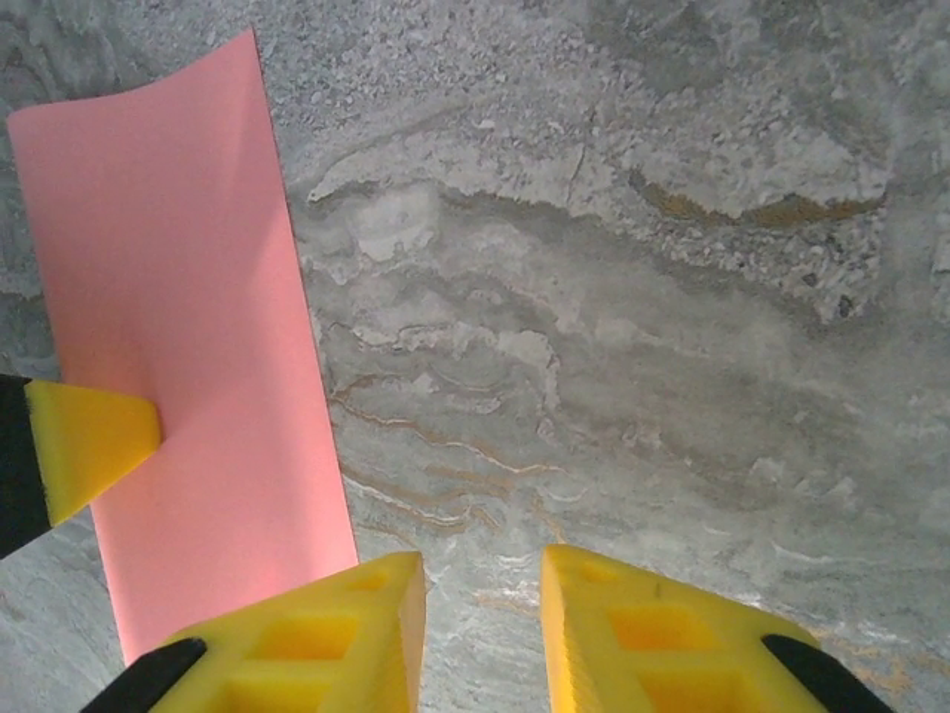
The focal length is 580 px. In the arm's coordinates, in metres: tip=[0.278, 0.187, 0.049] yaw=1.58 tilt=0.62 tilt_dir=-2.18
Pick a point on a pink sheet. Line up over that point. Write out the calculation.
Pink sheet: pixel (153, 186)
Spot straight below the gripper: (564, 509)
Offset right in the picture ≈ -0.130 m
Offset up in the picture ≈ 0.081 m
Picture right, in the arm's axes = (cos(yaw), sin(yaw)) = (cos(1.58), sin(1.58)) = (-0.009, 1.000)
Picture up, in the arm's axes = (-sin(yaw), cos(yaw)) = (-1.000, -0.009)
Move = offset right * picture right + offset up * picture up = -0.130 * (-0.009, 1.000) + 0.081 * (-1.000, -0.009) = (-0.080, -0.131) m
New position = tip + move = (0.278, 0.187) + (-0.080, -0.131) = (0.198, 0.056) m
Length of the move = sqrt((-0.080)^2 + (-0.131)^2) = 0.153 m
Lined up before the move (within 0.02 m)? 0.153 >= 0.02, so no
